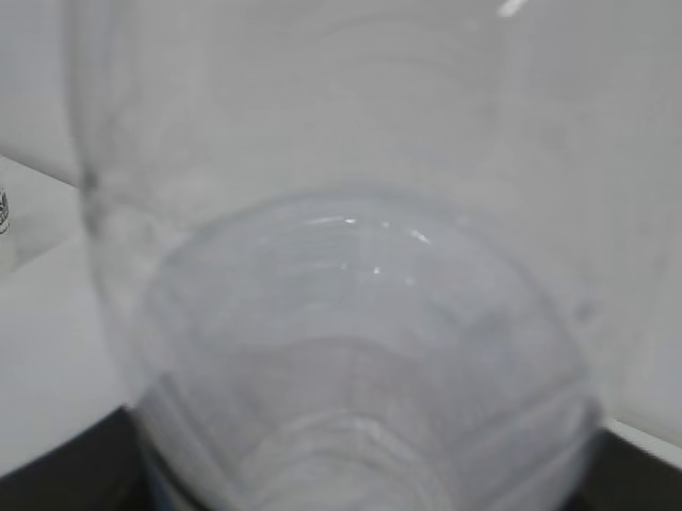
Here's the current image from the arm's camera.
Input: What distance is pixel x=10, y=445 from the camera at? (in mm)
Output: Approximately 353 mm
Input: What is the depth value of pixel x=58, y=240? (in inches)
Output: Approximately 21.9 in
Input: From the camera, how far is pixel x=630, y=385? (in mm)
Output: Approximately 368 mm
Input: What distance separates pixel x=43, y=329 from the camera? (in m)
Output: Approximately 0.446 m
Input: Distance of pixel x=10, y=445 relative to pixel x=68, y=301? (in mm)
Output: Approximately 150 mm
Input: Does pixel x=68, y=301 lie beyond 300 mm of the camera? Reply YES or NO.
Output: YES
